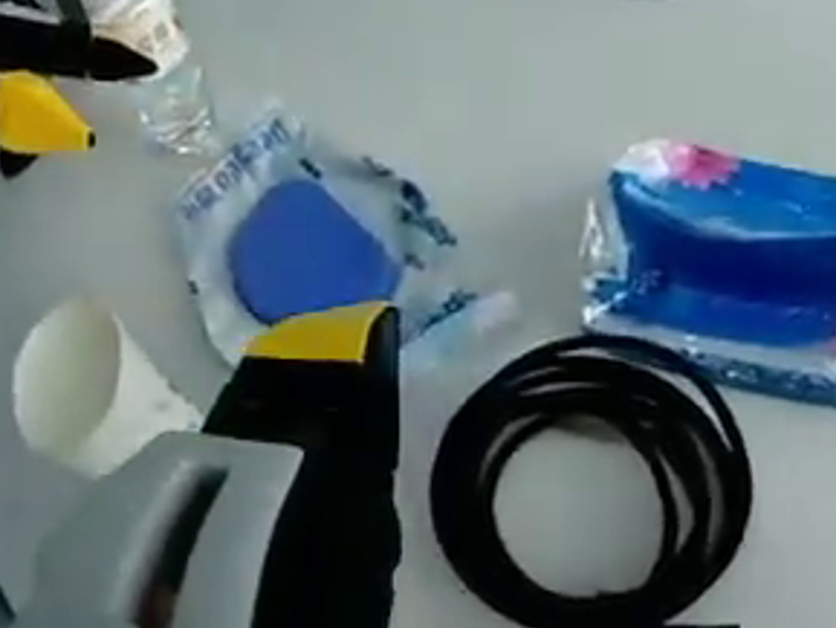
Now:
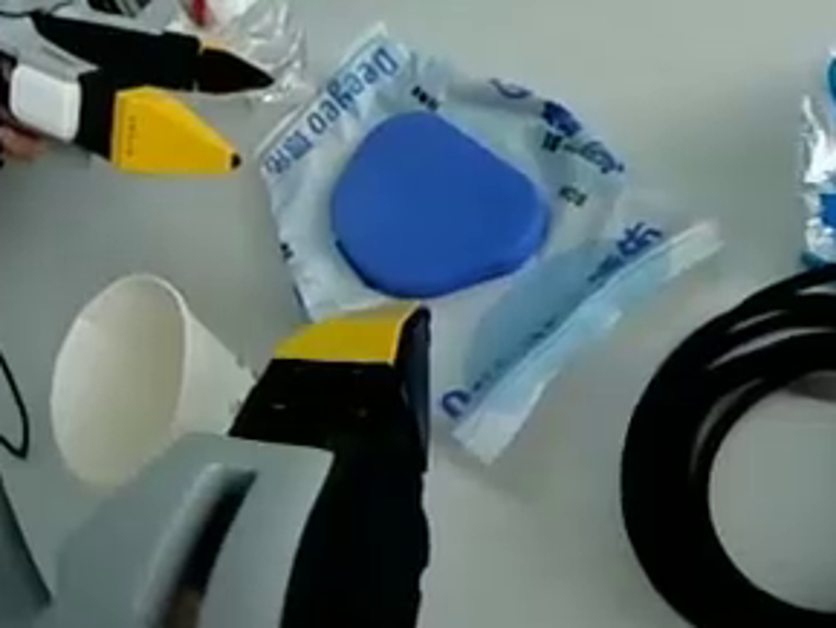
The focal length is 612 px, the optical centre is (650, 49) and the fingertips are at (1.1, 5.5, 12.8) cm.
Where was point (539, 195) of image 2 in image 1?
[390, 259]
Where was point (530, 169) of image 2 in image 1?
[386, 237]
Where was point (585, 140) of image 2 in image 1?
[429, 216]
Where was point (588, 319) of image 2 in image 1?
[413, 364]
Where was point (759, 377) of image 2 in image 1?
[538, 413]
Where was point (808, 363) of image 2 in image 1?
[575, 407]
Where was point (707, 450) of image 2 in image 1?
[494, 466]
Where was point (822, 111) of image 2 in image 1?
[603, 211]
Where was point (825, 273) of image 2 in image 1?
[594, 340]
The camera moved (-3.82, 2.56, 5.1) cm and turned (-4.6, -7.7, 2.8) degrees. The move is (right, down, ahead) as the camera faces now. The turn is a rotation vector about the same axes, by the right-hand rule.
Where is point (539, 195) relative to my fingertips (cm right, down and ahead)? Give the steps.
Same point in image 1: (390, 259)
Lens distortion: too large to triangulate
Estimated depth ≈ 21.4 cm
Right of the camera ≈ -4.0 cm
Down from the camera ≈ 5.3 cm
From the fingertips = (right, down, depth) − fingertips = (-4.0, 5.3, 21.4) − (1.1, 5.5, 12.8) = (-5.1, -0.2, 8.6) cm
Is that point where the fingertips would close? no
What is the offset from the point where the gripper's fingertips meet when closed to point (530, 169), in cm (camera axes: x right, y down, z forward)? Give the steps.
Same point in image 1: (386, 237)
Lens distortion: too large to triangulate
Estimated depth ≈ 23.0 cm
Right of the camera = (x − centre x) × depth / focal length = (530 − 650) × 23.0 / 612 = -4.5 cm
Down from the camera = (y − centre y) × depth / focal length = (169 − 49) × 23.0 / 612 = 4.5 cm
From the fingertips = (right, down, depth) − fingertips = (-4.5, 4.5, 23.0) − (1.1, 5.5, 12.8) = (-5.6, -1.0, 10.2) cm
Is that point where the fingertips would close? no
